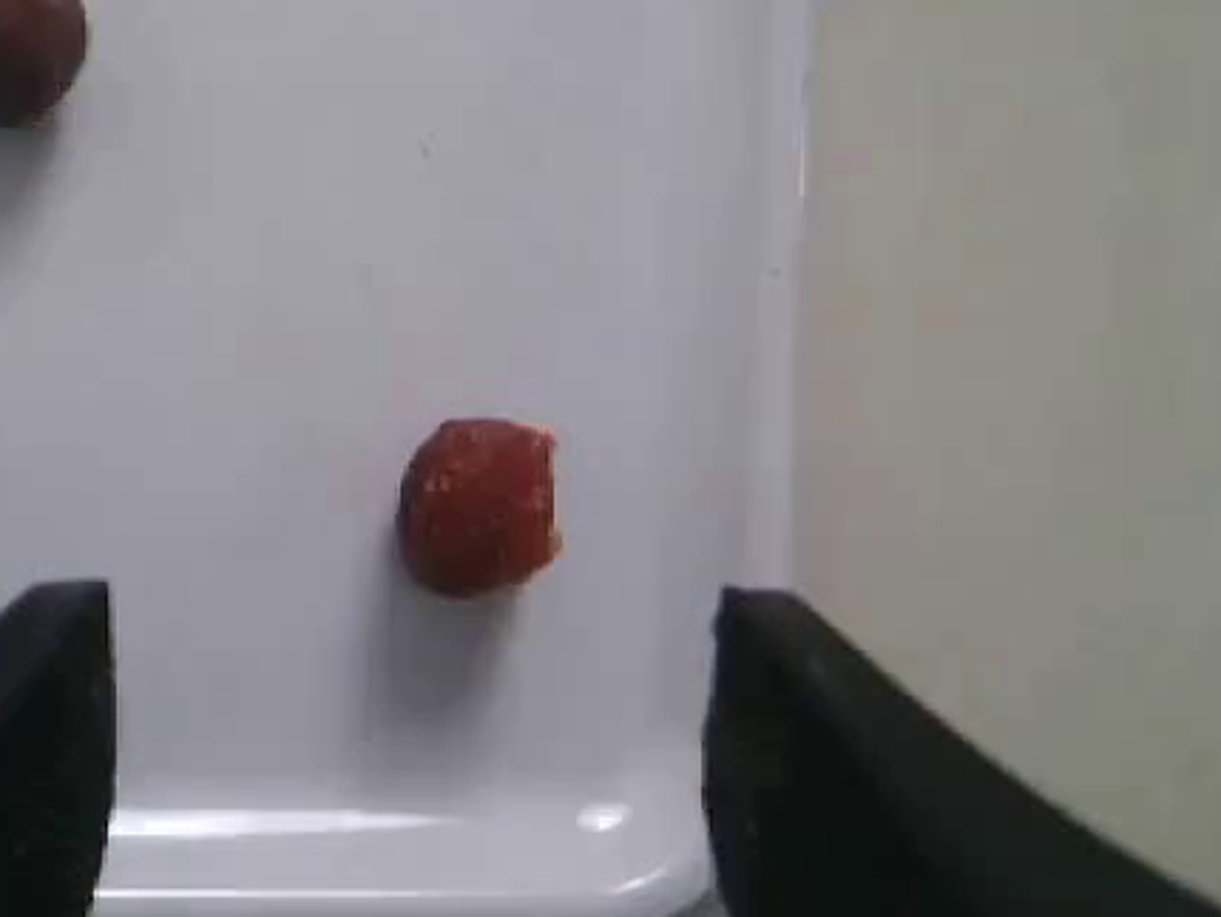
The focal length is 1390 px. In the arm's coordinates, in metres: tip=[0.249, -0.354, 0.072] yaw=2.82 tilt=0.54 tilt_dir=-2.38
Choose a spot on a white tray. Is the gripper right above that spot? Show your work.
White tray: pixel (427, 143)
Going straight down, the gripper lands at: (260, 594)
Gap right in the picture ≈ 0.025 m
Gap up in the picture ≈ 0.068 m
Picture right, in the arm's axes = (cos(yaw), sin(yaw)) = (cos(2.82), sin(2.82)) = (-0.949, 0.316)
Picture up, in the arm's axes = (-sin(yaw), cos(yaw)) = (-0.316, -0.949)
Move = gap right × picture right + gap up × picture up = 0.025 × (-0.949, 0.316) + 0.068 × (-0.316, -0.949) = (-0.045, -0.057) m
Target = tip + move = (0.249, -0.354) + (-0.045, -0.057) = (0.204, -0.411) m
Length of the move = √((-0.045)² + (-0.057)²) = 0.073 m
Lined up (within 0.02 m)? 0.073 ≥ 0.02, so no
